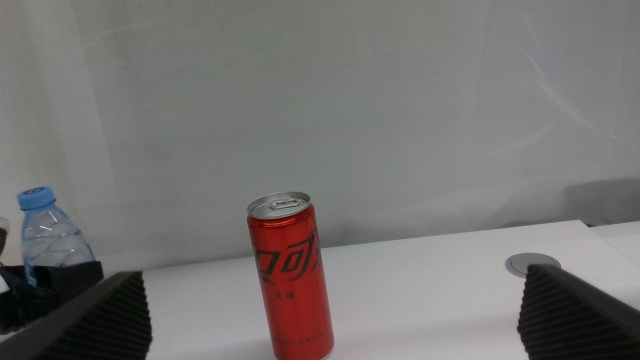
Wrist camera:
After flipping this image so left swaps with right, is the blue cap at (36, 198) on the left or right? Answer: Right.
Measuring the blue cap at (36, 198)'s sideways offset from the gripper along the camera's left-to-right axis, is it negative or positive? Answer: Negative.
